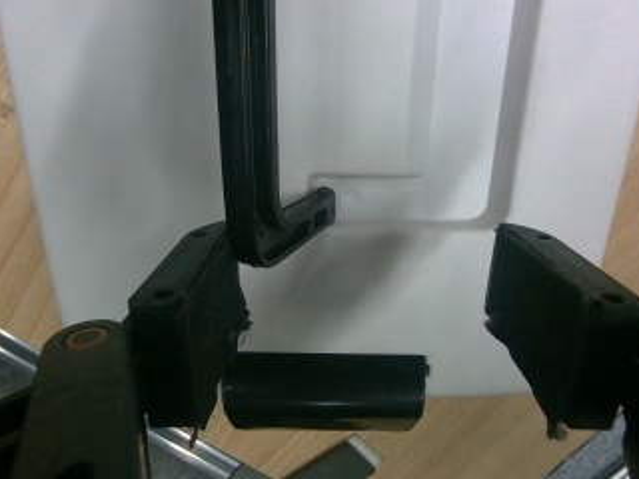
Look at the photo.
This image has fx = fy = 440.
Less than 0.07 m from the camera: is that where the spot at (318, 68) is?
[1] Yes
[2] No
[2]
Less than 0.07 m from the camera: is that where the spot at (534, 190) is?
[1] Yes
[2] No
[2]
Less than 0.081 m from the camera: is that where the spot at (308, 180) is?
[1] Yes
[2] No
[2]
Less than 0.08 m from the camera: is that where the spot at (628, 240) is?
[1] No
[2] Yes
[1]
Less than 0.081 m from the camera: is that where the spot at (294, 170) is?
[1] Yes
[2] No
[2]
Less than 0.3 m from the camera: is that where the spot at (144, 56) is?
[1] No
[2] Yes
[2]
